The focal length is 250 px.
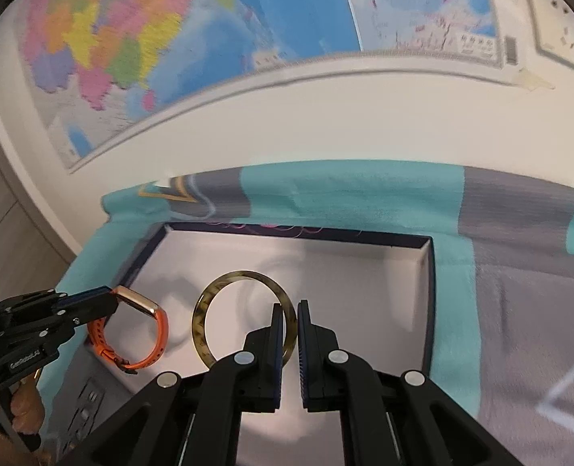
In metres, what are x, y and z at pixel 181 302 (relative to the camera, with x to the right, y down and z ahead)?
(-0.106, 0.069, 0.226)

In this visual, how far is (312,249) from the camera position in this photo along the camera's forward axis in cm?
22.1

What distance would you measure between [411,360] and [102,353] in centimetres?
22.3

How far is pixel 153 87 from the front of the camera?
25.5 cm

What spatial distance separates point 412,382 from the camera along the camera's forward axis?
2.38 inches

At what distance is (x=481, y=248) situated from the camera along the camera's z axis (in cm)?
16.6

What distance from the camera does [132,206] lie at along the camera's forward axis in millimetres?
430

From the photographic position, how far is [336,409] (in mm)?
64

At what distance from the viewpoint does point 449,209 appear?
217 mm

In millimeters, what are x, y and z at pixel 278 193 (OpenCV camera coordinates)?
(-10, -46, 290)

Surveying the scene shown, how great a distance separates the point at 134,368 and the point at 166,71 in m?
0.319

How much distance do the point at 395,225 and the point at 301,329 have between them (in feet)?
0.637

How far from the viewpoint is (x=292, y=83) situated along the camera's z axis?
21.4 cm

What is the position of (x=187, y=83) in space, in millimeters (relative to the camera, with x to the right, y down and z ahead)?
(-119, -183, 242)

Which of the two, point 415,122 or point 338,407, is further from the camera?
point 415,122

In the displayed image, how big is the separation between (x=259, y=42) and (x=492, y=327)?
31.7 centimetres

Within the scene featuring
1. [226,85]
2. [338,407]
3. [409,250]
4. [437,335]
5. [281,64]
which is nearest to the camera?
[338,407]

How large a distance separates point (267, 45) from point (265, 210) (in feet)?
0.655

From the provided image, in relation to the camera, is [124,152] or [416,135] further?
[124,152]

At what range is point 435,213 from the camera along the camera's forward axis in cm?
22.6

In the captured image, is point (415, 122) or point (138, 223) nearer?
point (415, 122)

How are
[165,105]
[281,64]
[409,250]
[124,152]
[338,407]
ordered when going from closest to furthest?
[338,407] < [409,250] < [281,64] < [165,105] < [124,152]

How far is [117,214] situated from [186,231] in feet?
1.057
